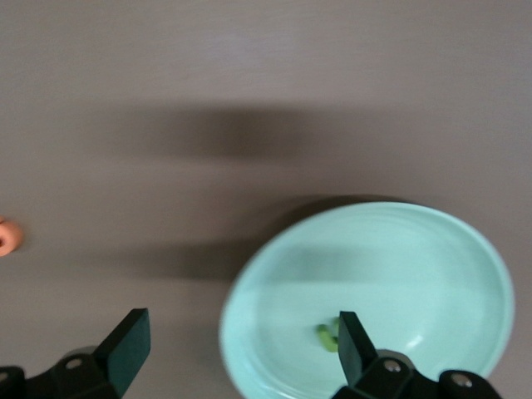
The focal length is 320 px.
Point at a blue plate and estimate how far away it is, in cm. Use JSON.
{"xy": [426, 283], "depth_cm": 23.3}
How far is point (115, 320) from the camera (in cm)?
24.4
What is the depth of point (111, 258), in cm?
22.7
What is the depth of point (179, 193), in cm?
21.3
